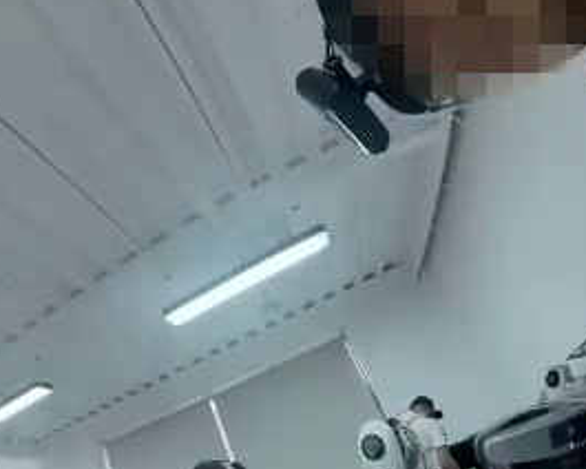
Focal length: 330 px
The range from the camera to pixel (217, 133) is 1.67 m.
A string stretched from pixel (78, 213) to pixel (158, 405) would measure 2.71 m.
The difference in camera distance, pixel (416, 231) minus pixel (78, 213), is 1.44 m.
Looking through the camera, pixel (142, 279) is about 2.10 m away.
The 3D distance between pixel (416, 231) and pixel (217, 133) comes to 2.02 m.
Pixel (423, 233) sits 2.90 m from the camera.
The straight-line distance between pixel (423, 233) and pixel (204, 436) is 3.04 m.
